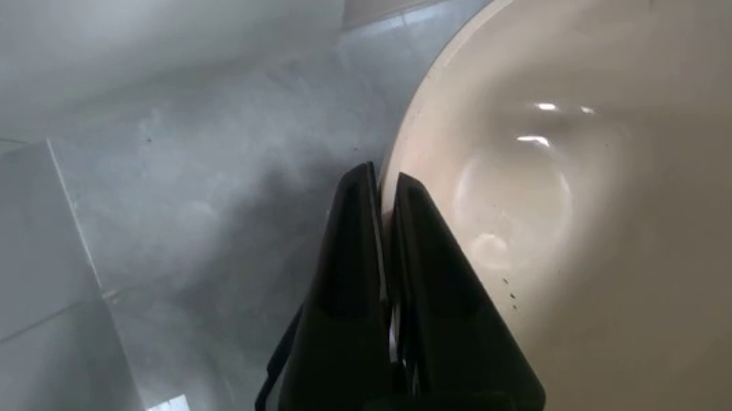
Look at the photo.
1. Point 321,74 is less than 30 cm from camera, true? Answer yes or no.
No
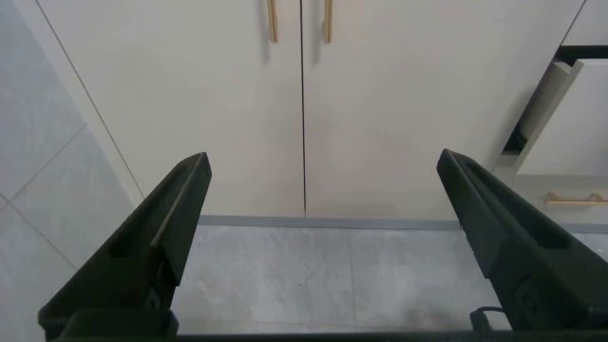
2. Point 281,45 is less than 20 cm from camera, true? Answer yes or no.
No
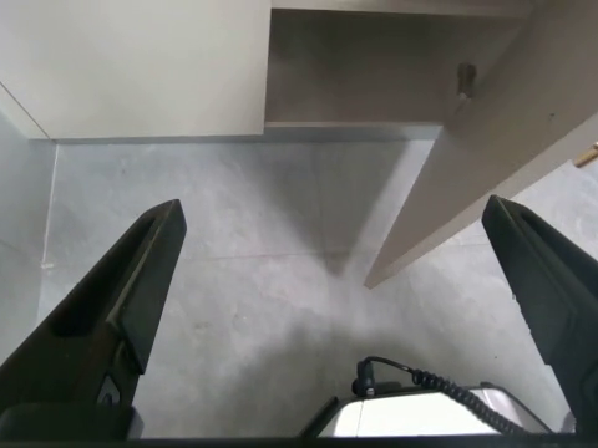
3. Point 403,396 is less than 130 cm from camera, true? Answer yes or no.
Yes
